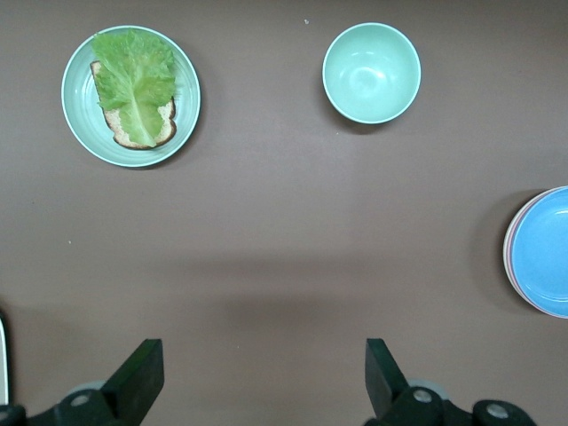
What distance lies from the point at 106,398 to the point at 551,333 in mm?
662

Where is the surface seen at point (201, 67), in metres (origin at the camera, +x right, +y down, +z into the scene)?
(-0.128, -0.225, 0.514)

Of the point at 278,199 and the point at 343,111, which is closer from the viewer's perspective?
the point at 343,111

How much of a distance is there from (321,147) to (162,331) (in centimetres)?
38.0

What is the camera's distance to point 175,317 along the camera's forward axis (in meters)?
0.54

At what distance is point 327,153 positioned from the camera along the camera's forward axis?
0.52 m

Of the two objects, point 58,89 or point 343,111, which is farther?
point 58,89

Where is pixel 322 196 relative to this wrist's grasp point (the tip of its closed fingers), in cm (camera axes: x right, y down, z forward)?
(6.5, -9.3, 36.4)

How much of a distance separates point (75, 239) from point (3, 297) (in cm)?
15.0

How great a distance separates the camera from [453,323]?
54.3 cm

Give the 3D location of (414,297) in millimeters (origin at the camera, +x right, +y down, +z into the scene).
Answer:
(202, 127, 540)

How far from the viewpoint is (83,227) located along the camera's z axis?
0.53 metres

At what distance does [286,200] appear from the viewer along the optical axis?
528mm

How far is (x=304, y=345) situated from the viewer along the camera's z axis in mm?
543

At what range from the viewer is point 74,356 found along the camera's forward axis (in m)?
0.54

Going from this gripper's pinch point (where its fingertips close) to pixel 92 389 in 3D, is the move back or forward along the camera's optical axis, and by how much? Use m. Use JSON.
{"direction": "back", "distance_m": 0.055}

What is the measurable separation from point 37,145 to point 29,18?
18.5 centimetres

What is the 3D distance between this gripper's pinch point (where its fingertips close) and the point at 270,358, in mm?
414

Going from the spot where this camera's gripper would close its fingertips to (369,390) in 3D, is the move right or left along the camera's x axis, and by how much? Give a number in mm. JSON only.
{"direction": "right", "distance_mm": 45}

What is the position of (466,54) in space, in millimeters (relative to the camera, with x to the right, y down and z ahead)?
(271, -245, 515)

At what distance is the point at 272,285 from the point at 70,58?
46.0cm

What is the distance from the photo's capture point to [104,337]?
0.54 metres

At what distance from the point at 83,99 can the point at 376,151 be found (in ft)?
1.46

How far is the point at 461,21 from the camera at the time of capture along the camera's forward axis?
51.2 cm
